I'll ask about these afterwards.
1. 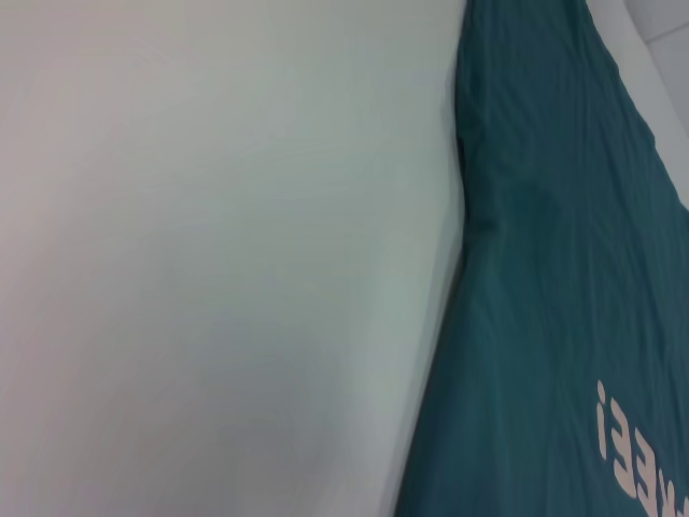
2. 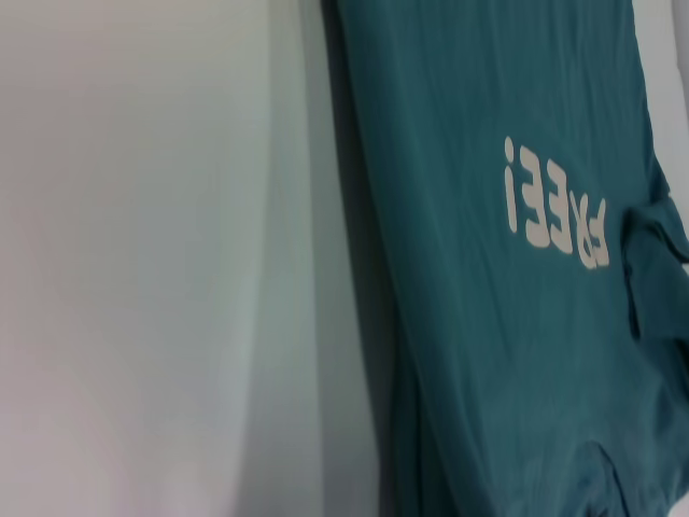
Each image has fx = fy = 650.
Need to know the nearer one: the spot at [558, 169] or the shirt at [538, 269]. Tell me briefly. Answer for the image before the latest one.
the shirt at [538, 269]
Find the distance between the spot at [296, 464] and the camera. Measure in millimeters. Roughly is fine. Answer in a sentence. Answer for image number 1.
I'd estimate 179 mm.
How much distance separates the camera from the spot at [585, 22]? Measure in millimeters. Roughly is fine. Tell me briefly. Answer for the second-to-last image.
About 625 mm.
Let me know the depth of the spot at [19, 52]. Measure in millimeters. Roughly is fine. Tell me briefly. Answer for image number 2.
About 142 mm from the camera.
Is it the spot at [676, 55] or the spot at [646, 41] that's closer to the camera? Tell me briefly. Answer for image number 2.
Closer: the spot at [646, 41]
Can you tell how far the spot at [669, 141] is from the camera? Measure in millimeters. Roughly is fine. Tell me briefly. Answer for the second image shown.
Depth: 725 mm.
